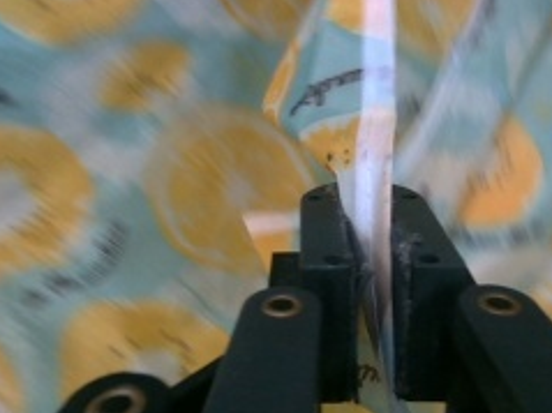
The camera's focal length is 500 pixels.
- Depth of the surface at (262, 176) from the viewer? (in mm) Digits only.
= 167
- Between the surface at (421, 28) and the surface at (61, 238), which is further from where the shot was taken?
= surface at (421, 28)
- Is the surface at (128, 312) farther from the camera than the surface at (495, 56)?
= no
